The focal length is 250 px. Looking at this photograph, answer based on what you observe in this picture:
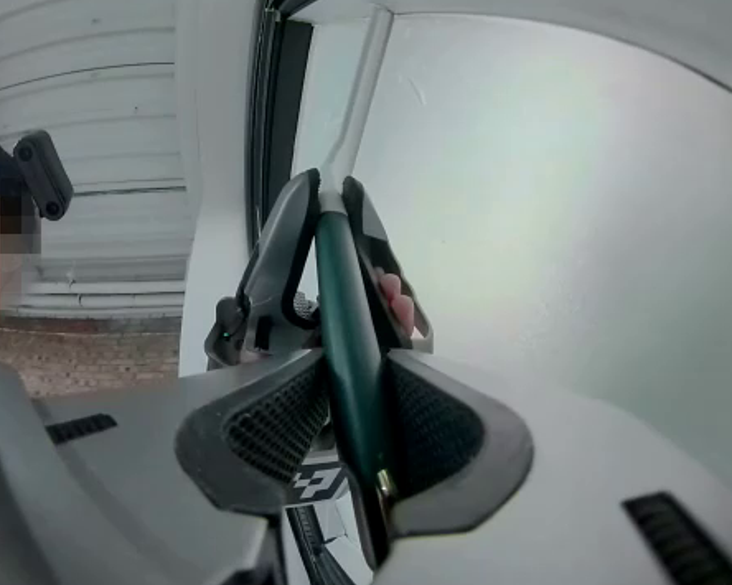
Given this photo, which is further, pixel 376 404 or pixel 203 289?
pixel 203 289

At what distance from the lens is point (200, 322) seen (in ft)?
2.511

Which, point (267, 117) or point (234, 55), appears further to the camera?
point (234, 55)

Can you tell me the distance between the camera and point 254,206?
0.531m

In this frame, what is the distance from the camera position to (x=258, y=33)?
0.824 ft

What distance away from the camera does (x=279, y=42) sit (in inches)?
11.00

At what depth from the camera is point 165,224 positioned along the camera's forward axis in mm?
1473

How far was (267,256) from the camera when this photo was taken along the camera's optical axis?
0.439 ft

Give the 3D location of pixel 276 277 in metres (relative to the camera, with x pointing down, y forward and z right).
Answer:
(-0.007, 0.139, -0.051)

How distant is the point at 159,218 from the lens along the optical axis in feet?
4.639

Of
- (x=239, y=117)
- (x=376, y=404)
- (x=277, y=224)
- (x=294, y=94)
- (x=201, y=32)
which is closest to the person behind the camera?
(x=376, y=404)

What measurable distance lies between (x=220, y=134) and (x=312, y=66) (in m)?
1.064

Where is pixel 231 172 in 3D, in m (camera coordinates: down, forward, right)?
(-0.657, 1.195, -0.775)

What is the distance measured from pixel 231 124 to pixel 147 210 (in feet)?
3.146

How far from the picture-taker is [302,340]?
163 mm

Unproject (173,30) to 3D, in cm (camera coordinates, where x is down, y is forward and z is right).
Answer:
(-119.4, 57.7, -94.9)

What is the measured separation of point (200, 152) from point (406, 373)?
60.87 inches

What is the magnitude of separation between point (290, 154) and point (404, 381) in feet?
1.798

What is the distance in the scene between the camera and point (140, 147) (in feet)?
3.266

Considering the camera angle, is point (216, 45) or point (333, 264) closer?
point (333, 264)

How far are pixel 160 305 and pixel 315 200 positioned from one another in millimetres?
2070

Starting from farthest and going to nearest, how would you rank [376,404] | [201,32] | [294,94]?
[201,32]
[294,94]
[376,404]

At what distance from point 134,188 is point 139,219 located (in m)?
0.263
